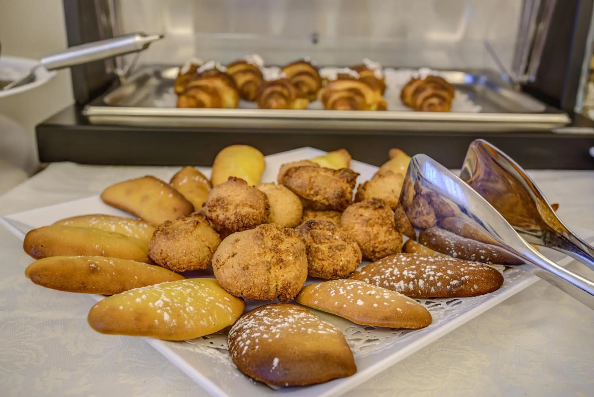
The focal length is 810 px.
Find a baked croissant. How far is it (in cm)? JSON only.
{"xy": [350, 95], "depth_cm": 82.9}
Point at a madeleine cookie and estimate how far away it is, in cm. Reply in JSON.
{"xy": [167, 311], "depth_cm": 46.3}
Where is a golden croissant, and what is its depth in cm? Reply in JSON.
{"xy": [428, 94], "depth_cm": 84.1}
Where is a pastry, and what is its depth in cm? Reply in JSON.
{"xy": [95, 274], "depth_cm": 48.8}
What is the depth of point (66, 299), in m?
0.55
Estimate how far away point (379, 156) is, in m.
0.77
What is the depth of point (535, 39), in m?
0.90
